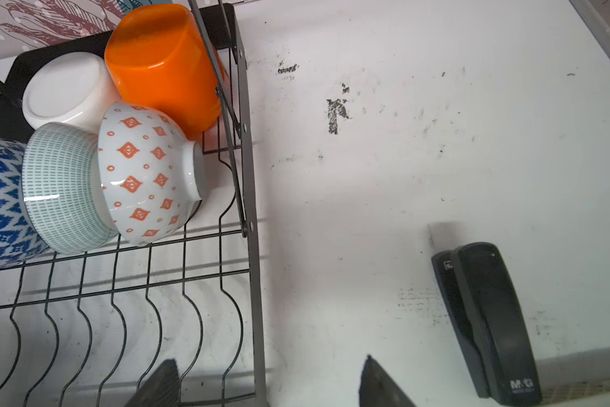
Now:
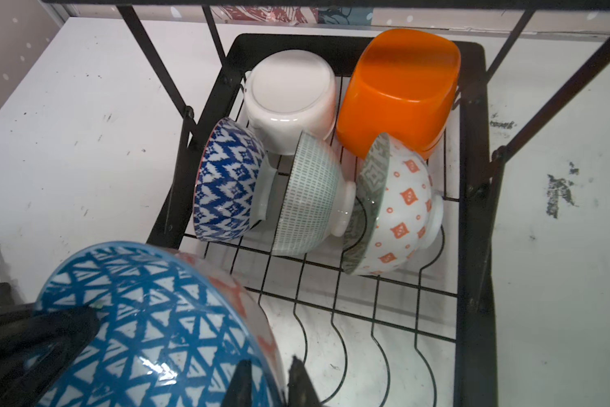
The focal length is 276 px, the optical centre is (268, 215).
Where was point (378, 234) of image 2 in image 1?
[110, 194]
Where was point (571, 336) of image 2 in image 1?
[358, 228]
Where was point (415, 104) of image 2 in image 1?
[154, 68]
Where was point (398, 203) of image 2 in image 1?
[118, 160]
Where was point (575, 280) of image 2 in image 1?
[356, 180]
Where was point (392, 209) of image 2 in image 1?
[113, 166]
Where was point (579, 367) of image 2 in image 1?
[367, 251]
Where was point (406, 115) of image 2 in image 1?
[155, 81]
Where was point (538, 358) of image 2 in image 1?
[335, 257]
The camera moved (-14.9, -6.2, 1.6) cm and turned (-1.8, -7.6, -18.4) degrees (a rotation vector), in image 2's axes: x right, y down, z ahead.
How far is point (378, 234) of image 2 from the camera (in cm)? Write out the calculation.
Same point in image 1: (110, 194)
Lens distortion: small
Without the rotation = (110, 194) rotated by (1.8, 7.6, 18.4) degrees = (169, 146)
Disparity in x = 169 - 378 = -209 px
Pixels from centre = 169 - 268 = -99 px
Depth = (focal length * move right - pixels from centre * move ahead) / disparity = (276 * (-14.9) - (-99) * 1.6) / (-209) = (-4112.4 - (-158.4)) / (-209) = -3954 / (-209) = 18.9 cm
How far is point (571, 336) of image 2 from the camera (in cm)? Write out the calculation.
Same point in image 1: (358, 228)
Lens distortion: small, but non-square pixels can throw off triangulation
Depth: about 23.9 cm
